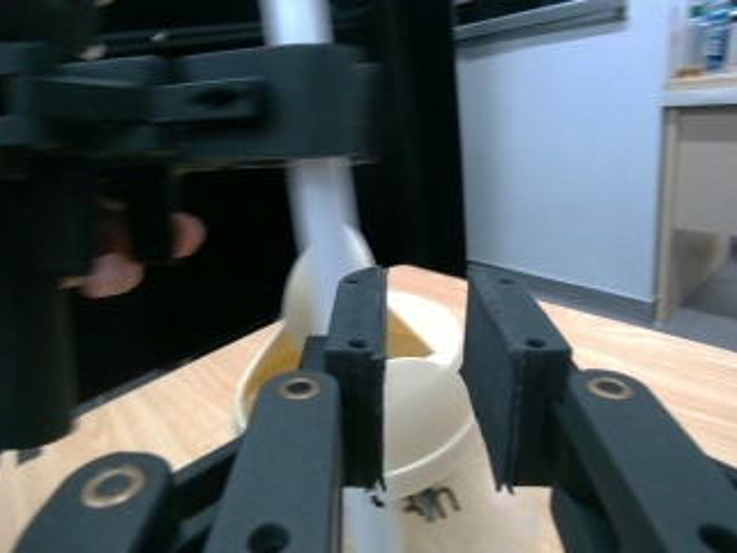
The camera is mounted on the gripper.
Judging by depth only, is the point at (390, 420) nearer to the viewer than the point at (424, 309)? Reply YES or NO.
YES
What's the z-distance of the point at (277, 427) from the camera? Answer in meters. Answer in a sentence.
Along the camera's viewing axis, the point at (277, 427) is 0.06 meters out.
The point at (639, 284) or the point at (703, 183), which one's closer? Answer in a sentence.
Depth-wise, of the point at (703, 183) and the point at (639, 284), the nearer is the point at (703, 183).
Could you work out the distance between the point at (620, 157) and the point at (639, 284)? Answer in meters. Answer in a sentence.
In the real scene, the point at (620, 157) and the point at (639, 284) are separated by 0.40 meters, point to point.
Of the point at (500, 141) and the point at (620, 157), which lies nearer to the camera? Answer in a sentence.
Of the point at (500, 141) and the point at (620, 157), nearest the camera position is the point at (620, 157).
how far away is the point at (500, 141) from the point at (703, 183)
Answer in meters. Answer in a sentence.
The segment joining the point at (703, 183) and the point at (500, 141) has a length of 0.66 meters.
